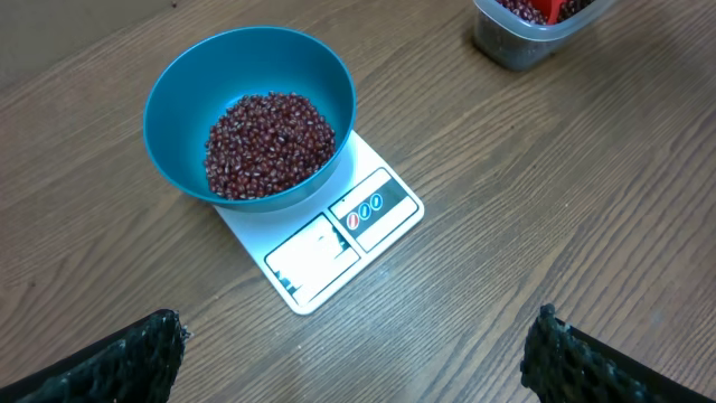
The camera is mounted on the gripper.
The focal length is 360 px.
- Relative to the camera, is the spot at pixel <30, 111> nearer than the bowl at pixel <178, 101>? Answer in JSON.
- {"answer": false}
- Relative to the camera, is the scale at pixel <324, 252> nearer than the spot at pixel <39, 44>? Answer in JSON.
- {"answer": true}
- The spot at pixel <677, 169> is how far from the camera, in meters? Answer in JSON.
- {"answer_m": 0.370}
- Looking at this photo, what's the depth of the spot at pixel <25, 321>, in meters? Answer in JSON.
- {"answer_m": 0.322}
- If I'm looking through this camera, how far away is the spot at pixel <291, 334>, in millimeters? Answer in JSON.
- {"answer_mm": 315}
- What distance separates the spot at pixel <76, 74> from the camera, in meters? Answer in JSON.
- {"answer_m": 0.436}
